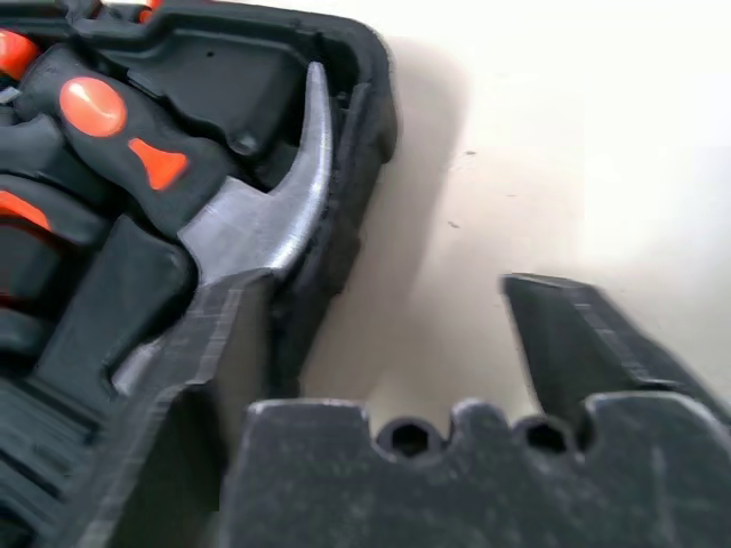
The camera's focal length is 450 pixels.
> Distance between the hammer at pixel (267,217) and the point at (129,354) please
(A) 27 millimeters
(B) 52 millimeters
B
> Camera-to-hammer at pixel (267,217) range?
(A) 117 millimeters
(B) 71 millimeters
A
> The point at (235,292) and the point at (505,42): how much farther off is the second one?
(A) 115 millimeters
(B) 58 millimeters
B
> Estimate the camera's range to the point at (129,354).
(A) 120 millimeters
(B) 236 millimeters
(C) 466 millimeters
(D) 921 millimeters
A
> Depth estimate for the point at (358,204), please.
(A) 120 millimeters
(B) 60 millimeters
A
